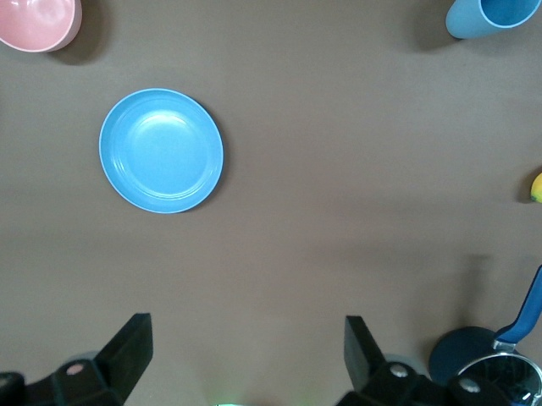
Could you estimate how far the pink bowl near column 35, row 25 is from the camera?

487 mm.

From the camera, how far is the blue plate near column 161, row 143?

533 mm.

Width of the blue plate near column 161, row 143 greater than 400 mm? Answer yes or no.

No.

